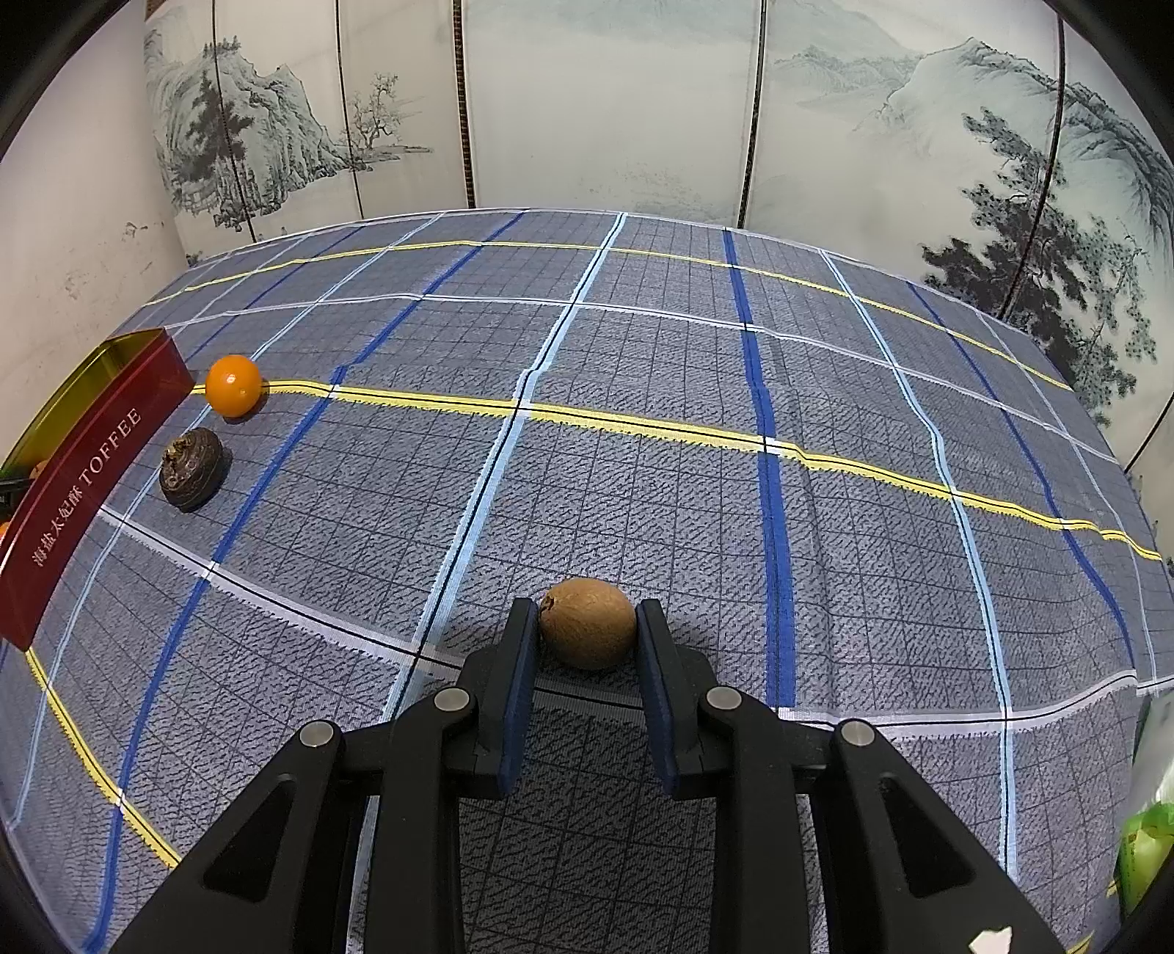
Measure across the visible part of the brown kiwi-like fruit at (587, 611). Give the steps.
Actual size ≈ 2.4 cm
Endpoints: (587, 578), (587, 669)
Size in pixels = 669 − 578 = 91 px
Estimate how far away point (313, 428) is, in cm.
18.5
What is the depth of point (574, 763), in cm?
10.2
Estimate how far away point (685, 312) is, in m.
0.248
